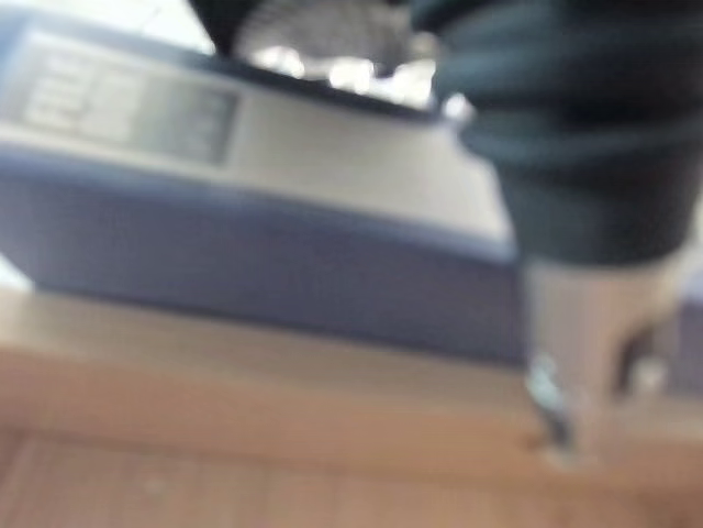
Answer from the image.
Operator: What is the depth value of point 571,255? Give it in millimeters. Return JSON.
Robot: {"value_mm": 53}
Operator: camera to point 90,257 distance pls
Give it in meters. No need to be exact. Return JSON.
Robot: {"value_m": 0.09}
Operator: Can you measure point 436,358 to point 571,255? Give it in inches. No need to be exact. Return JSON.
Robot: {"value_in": 3}
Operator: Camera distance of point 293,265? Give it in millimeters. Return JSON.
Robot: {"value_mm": 88}
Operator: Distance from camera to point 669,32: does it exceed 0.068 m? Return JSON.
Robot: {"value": false}
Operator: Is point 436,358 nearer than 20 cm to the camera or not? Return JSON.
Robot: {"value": true}
